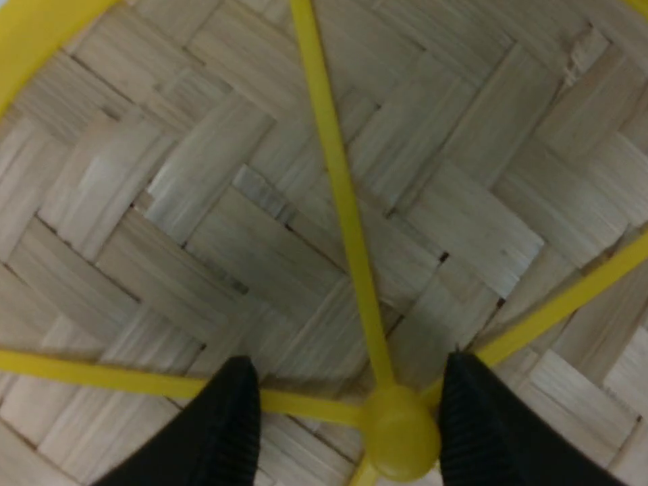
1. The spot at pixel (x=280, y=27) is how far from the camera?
Approximately 120 millimetres
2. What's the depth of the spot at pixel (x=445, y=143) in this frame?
Approximately 124 millimetres
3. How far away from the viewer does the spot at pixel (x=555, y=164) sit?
Approximately 127 millimetres
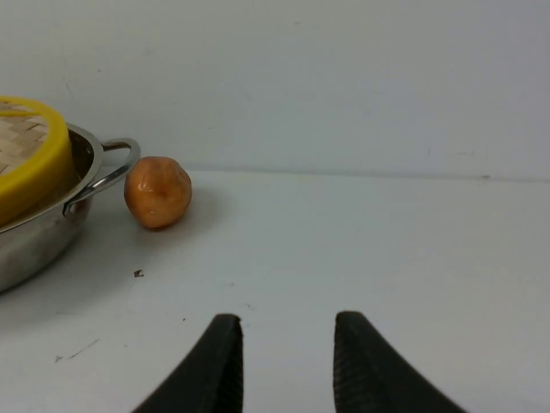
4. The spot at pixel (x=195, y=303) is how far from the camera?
Approximately 392 millimetres
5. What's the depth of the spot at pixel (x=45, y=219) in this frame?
Approximately 390 millimetres
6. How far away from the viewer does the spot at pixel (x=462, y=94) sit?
Approximately 520 millimetres
